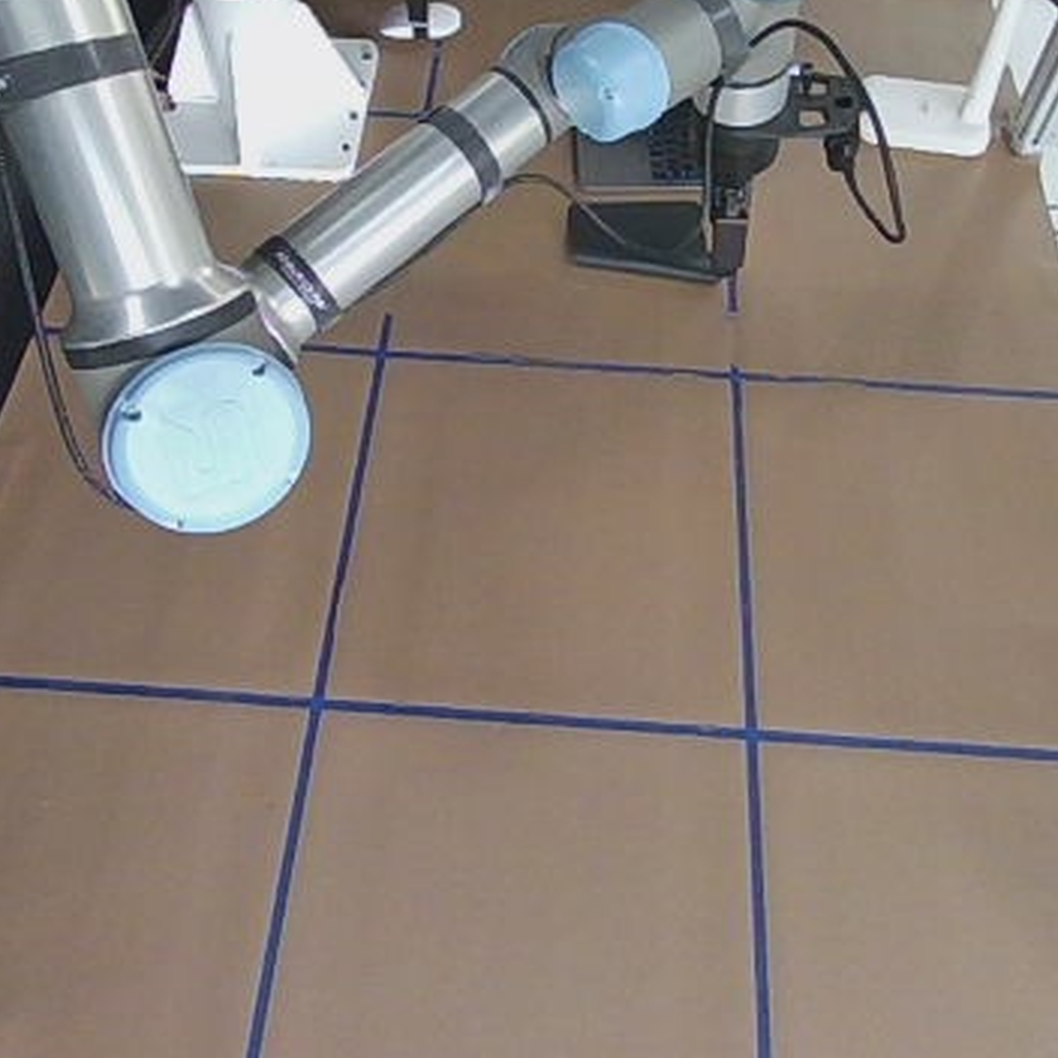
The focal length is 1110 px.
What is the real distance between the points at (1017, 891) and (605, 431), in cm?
56.4
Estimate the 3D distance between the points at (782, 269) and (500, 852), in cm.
74.1
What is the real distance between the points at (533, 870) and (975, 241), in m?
0.90
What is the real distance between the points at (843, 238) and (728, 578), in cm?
49.1
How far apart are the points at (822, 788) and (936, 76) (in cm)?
99.3
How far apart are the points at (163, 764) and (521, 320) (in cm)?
60.0
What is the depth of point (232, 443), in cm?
64.2
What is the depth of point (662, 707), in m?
1.02
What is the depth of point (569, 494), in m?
1.15
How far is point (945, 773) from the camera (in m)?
0.99
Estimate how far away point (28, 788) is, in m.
0.98
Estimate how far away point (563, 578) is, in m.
1.09
